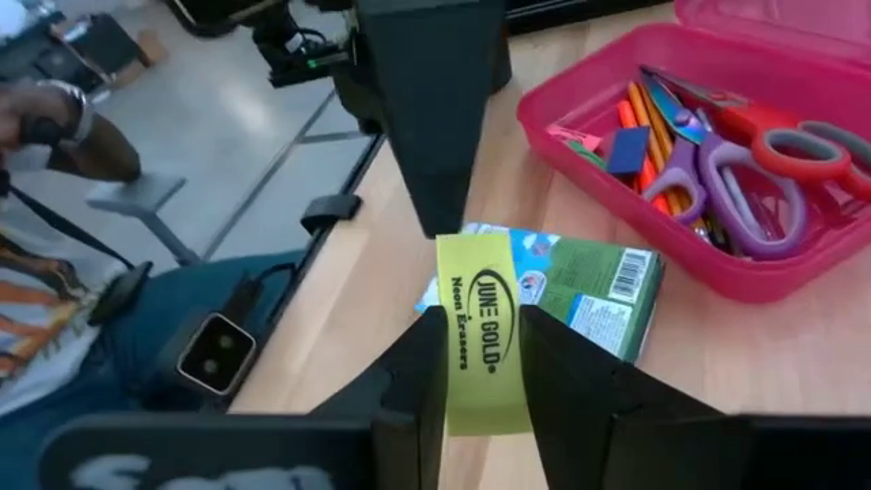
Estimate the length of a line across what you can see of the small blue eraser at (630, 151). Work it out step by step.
Real size ~ 2.1 cm
Edge pixels: (612, 147), (644, 155)
Apparent size = sqrt((644 - 612)**2 + (155 - 147)**2) = 33 px
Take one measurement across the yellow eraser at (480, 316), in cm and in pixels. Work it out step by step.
Real size ~ 4.9 cm
Edge pixels: (474, 236), (489, 434)
Apparent size = sqrt((489 - 474)**2 + (434 - 236)**2) = 199 px
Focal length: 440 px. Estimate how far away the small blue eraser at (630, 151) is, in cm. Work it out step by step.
Depth = focal length * real size / apparent size = 440 * 2.1 / 33 = 28.0 cm
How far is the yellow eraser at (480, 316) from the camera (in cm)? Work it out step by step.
Depth = focal length * real size / apparent size = 440 * 4.9 / 199 = 10.8 cm
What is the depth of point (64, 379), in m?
0.66
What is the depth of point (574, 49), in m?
0.43
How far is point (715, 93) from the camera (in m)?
0.30
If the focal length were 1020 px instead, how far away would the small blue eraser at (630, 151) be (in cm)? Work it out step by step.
Depth = focal length * real size / apparent size = 1020 * 2.1 / 33 = 64.9 cm
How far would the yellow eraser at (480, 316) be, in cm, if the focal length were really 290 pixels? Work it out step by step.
Depth = focal length * real size / apparent size = 290 * 4.9 / 199 = 7.1 cm
